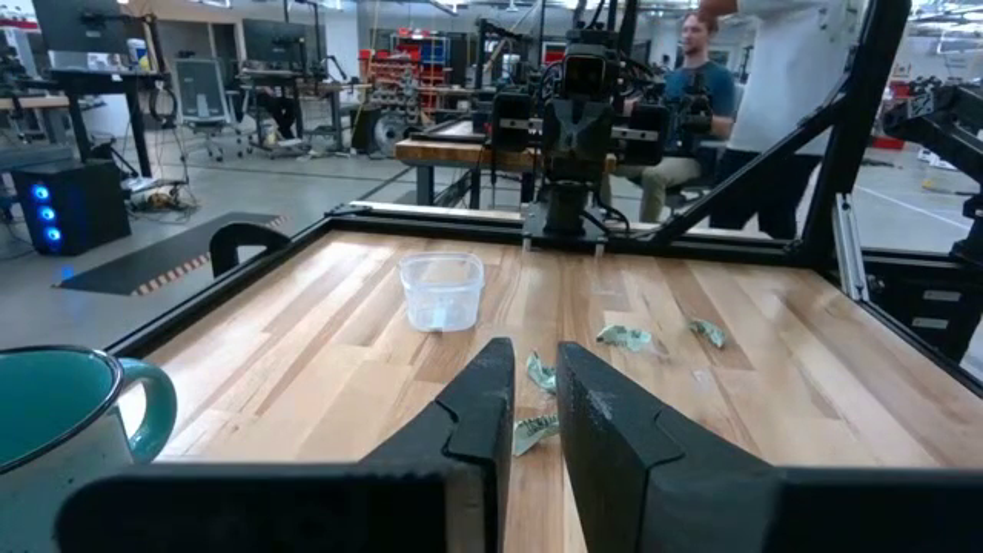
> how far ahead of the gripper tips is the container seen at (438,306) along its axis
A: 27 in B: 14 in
B
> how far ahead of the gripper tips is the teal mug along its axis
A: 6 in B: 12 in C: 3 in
C
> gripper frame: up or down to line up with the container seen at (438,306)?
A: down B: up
A
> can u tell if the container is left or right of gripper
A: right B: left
B
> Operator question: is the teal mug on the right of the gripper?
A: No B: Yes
A
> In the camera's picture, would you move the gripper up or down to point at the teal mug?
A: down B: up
A
